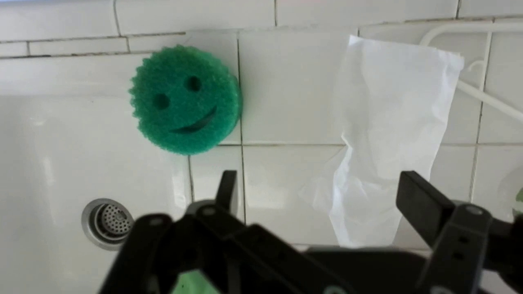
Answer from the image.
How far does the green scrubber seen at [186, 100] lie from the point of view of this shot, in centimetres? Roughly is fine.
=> 26 cm.
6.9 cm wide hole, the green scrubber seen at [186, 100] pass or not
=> No.
